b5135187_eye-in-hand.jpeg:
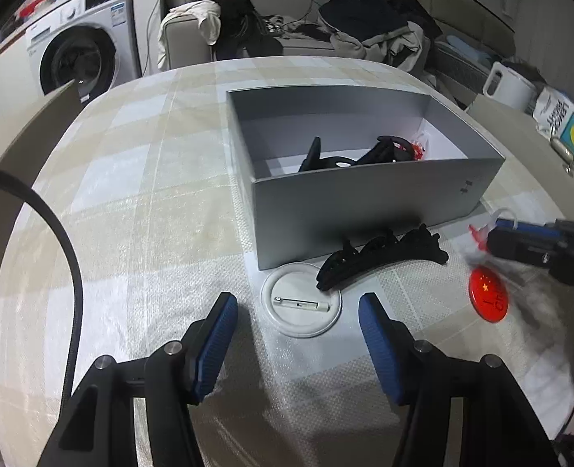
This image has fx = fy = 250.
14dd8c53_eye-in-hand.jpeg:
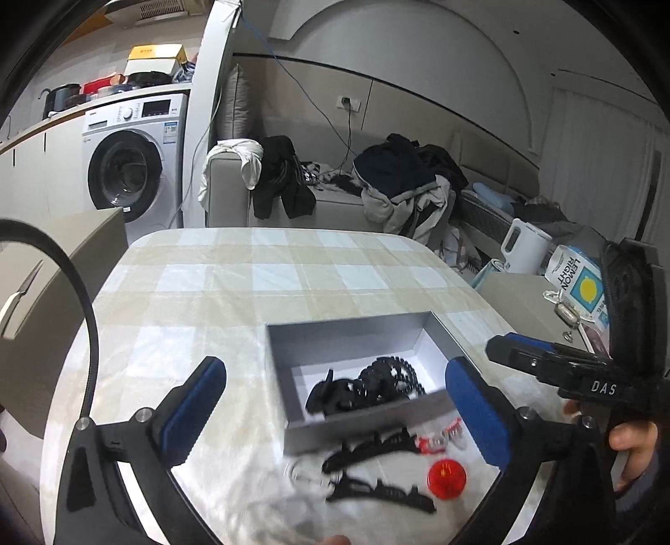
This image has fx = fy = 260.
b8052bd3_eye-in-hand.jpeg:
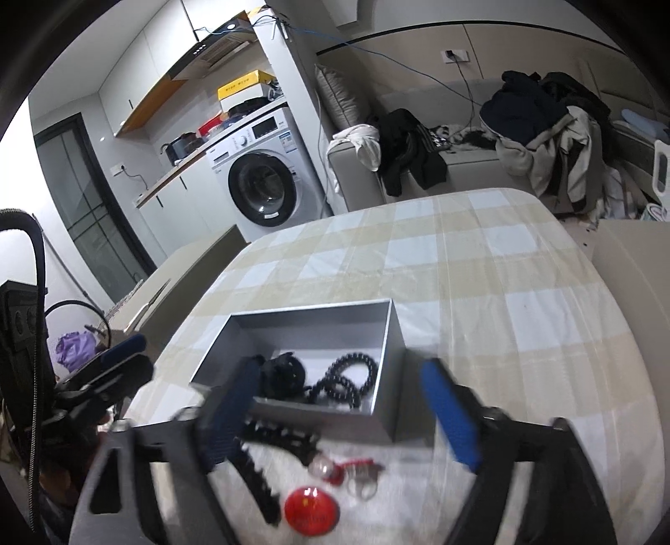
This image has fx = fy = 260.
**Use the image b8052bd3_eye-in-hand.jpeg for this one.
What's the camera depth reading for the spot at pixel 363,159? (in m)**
0.973 meters.

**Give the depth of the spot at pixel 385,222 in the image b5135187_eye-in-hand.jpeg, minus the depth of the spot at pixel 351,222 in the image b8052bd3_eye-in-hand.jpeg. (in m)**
-0.377 meters.

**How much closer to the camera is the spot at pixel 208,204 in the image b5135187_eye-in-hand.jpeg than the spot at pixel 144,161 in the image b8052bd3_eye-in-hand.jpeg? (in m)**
1.573 meters.

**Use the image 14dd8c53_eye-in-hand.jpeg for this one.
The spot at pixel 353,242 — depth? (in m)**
0.561 meters.

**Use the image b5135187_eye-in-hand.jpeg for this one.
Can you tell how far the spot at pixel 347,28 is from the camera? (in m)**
0.898 meters.

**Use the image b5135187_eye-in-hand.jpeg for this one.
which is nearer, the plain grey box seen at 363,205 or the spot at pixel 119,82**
The plain grey box seen at 363,205.

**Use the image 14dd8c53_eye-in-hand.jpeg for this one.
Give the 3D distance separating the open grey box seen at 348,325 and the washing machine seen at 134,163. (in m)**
1.366 meters.

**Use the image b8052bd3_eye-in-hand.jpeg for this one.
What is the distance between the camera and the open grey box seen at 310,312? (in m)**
0.236 meters.

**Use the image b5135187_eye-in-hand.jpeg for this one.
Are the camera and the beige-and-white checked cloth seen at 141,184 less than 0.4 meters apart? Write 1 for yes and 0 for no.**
1

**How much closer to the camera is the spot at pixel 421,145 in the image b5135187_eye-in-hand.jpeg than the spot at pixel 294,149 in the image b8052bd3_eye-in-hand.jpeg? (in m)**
0.988 meters.

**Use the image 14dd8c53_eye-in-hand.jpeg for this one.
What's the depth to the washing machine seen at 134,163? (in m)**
0.887 meters.

